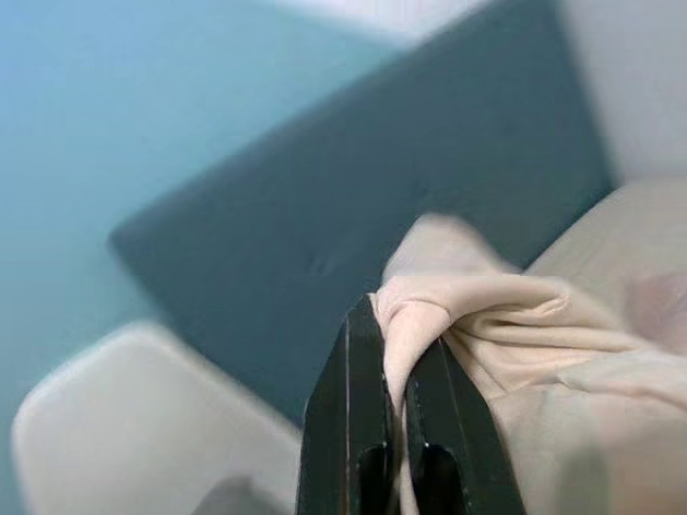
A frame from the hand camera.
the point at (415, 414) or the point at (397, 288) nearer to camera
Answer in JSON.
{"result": "point at (415, 414)"}
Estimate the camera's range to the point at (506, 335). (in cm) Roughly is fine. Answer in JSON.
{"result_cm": 10}
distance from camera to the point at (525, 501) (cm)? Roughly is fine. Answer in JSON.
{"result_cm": 7}
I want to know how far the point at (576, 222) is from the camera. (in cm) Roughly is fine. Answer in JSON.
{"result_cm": 90}
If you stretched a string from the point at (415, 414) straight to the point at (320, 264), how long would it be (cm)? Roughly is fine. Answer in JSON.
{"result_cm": 65}
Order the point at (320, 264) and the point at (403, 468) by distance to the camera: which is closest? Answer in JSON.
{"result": "point at (403, 468)"}
